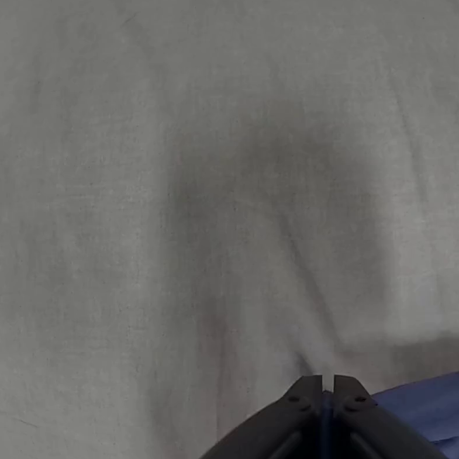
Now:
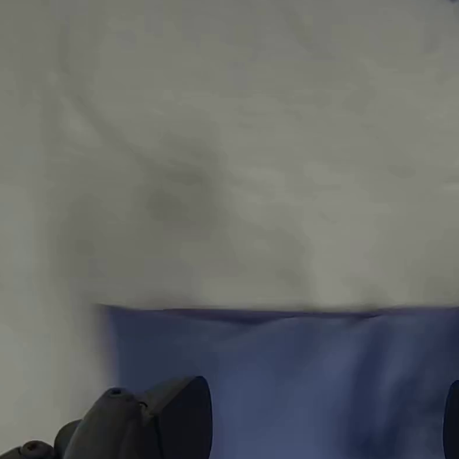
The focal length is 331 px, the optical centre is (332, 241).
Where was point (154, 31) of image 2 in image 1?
[362, 113]
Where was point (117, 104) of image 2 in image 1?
[366, 329]
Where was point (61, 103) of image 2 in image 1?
[244, 334]
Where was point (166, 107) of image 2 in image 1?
[455, 321]
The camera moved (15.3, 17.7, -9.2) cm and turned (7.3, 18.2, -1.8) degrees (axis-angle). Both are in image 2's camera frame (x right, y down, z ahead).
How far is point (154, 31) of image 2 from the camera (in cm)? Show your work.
In image 1: (362, 113)
Lens distortion: too large to triangulate
Estimated depth: about 28.0 cm
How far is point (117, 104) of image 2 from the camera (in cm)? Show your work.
In image 1: (366, 329)
Lens distortion: too large to triangulate
Estimated depth: about 23.1 cm
